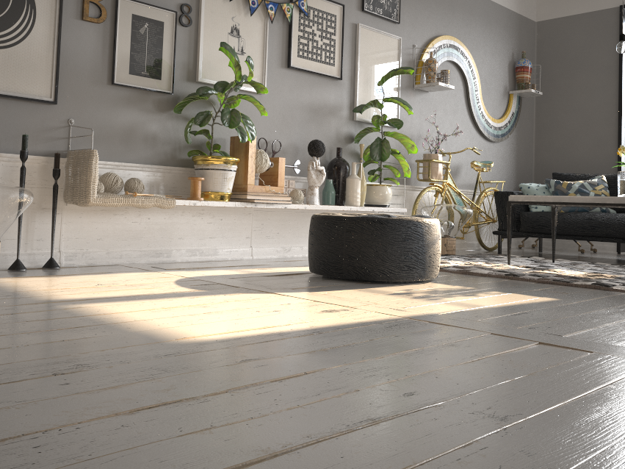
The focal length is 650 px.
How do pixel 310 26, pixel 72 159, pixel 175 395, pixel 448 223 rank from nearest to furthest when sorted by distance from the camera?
pixel 175 395 → pixel 72 159 → pixel 310 26 → pixel 448 223

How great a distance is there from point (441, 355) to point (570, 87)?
6298 mm

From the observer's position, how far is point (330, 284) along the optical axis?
3.25 meters

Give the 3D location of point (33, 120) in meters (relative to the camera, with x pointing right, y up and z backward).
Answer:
(-1.50, 0.61, -3.43)

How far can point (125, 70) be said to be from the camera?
377 centimetres

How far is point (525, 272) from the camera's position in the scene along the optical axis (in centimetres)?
412

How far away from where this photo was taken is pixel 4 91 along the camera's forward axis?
3288mm

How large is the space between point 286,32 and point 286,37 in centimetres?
3

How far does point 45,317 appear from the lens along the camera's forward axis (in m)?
2.08

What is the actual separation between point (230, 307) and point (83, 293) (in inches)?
25.2

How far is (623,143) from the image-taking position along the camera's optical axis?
6836 millimetres

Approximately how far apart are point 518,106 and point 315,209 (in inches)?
143

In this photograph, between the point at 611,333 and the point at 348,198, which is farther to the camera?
the point at 348,198

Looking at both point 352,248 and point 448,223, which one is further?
point 448,223

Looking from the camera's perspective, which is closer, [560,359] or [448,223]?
[560,359]

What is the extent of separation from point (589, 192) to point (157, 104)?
12.6ft

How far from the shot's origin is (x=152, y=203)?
11.9 ft

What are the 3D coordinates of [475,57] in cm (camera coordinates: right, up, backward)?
(167, 180, -654)

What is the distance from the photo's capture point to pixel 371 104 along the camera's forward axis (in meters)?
5.11

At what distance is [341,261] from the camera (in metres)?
3.36

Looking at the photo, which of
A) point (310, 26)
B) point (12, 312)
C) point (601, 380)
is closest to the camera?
point (601, 380)

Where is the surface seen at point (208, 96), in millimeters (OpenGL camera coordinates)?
(-647, 859, -3991)

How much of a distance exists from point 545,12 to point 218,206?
5.09m
